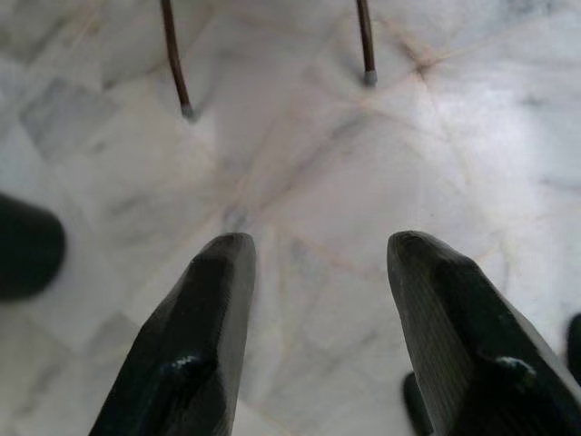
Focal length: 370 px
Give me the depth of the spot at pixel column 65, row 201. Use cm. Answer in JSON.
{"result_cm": 86.0}
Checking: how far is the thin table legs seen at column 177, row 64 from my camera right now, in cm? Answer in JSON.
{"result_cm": 78.4}
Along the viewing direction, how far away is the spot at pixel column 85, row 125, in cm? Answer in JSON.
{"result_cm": 87.9}
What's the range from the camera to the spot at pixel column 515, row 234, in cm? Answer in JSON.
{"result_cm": 64.5}
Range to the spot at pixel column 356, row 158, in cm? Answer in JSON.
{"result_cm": 74.0}
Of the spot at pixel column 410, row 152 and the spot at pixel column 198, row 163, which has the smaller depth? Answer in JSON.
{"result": "spot at pixel column 410, row 152"}
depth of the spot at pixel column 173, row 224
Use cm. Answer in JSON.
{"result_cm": 81.0}
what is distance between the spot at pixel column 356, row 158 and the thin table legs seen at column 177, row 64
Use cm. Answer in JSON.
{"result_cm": 42.6}
